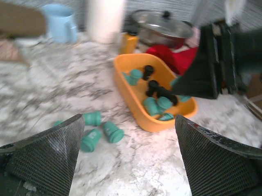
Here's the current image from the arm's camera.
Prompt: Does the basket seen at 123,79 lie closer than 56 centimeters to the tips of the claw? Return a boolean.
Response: True

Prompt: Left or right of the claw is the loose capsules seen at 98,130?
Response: The answer is left.

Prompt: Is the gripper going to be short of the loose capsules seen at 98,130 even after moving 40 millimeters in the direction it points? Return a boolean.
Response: True

